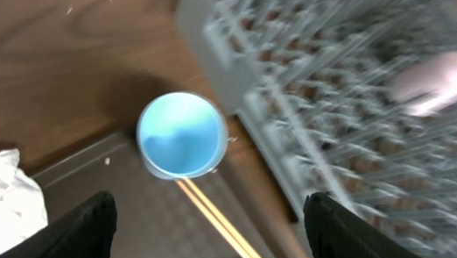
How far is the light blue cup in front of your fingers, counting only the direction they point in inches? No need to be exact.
around 7 inches
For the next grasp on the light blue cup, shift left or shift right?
left
